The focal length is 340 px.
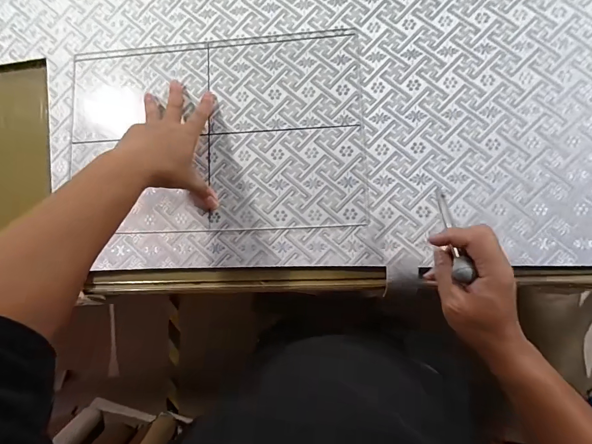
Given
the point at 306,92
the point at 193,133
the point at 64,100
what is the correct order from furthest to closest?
the point at 64,100, the point at 306,92, the point at 193,133

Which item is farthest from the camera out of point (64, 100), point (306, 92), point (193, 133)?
point (64, 100)

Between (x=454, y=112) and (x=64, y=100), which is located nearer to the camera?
(x=454, y=112)

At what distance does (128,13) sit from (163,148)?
28.1 cm

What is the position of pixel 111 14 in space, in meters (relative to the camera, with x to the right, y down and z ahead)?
(-0.276, -0.311, 0.516)

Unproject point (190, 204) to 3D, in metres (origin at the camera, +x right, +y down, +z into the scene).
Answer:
(-0.147, -0.024, 0.480)

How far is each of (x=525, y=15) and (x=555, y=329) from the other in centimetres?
125.0

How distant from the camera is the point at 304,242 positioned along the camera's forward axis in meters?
0.457

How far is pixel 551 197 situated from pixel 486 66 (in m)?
0.184

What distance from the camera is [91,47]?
518mm

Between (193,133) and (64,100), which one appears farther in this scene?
(64,100)

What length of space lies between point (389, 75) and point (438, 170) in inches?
5.59

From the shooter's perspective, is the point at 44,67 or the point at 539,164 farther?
the point at 44,67

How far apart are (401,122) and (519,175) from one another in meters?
0.160

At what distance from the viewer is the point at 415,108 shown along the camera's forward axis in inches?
17.68

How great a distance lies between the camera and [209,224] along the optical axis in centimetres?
47.2

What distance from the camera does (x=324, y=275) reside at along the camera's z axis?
1.555 ft

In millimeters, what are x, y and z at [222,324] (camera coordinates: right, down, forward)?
(-292, 405, 1366)

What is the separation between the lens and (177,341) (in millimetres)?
1413

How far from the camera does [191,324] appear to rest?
55.20 inches

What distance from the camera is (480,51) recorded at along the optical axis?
0.444 metres

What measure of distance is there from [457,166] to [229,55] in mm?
346

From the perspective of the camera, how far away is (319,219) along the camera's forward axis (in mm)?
455
